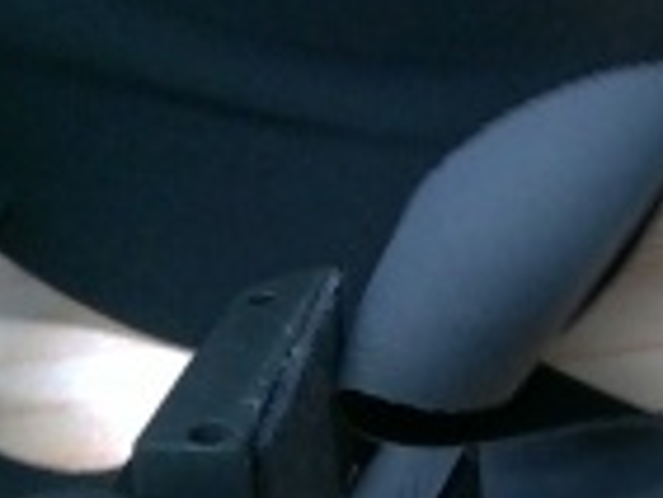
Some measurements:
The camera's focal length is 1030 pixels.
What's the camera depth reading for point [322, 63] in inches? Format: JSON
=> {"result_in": 8.4}
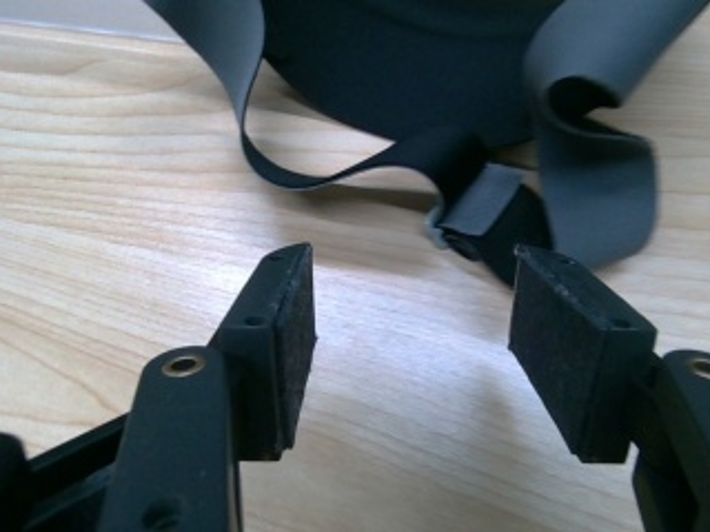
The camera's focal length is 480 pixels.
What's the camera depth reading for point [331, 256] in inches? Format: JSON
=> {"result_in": 5.9}
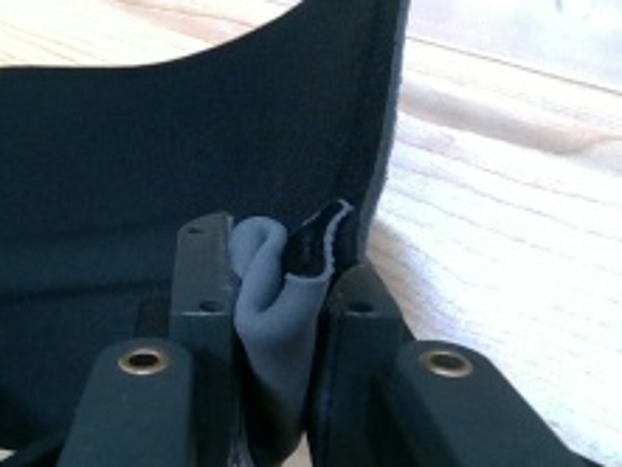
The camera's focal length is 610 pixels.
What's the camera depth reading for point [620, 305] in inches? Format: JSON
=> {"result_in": 7.1}
